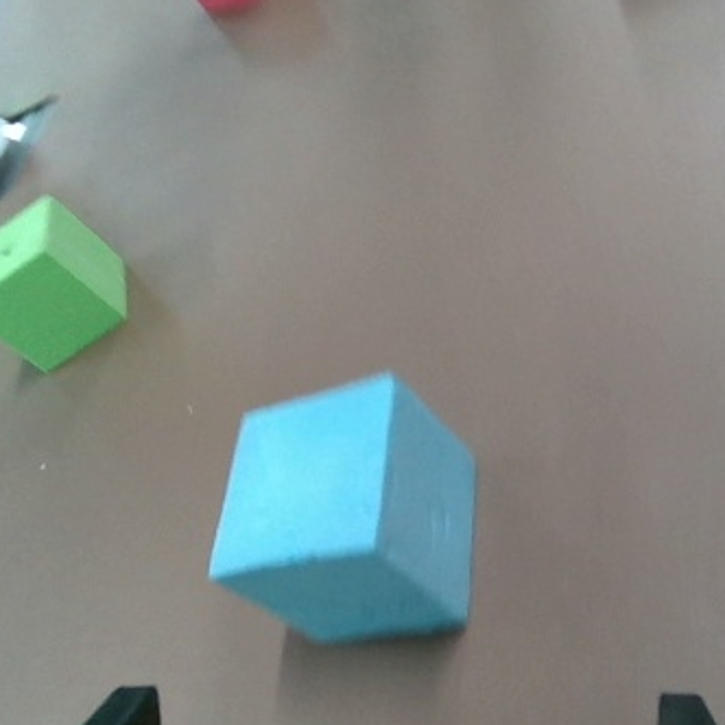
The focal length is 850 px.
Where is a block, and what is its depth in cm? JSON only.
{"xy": [343, 536], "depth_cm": 24.0}
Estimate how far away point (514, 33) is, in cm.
46.8
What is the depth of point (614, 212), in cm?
35.2
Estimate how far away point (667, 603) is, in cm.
24.9
